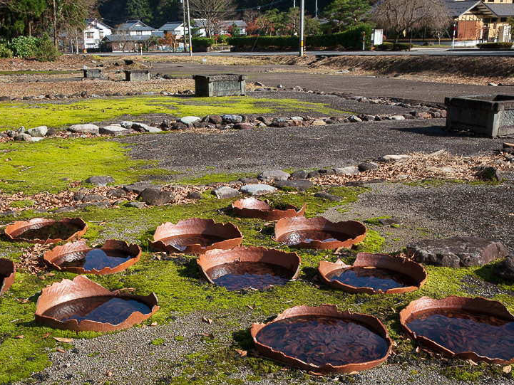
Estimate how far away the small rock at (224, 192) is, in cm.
807.0
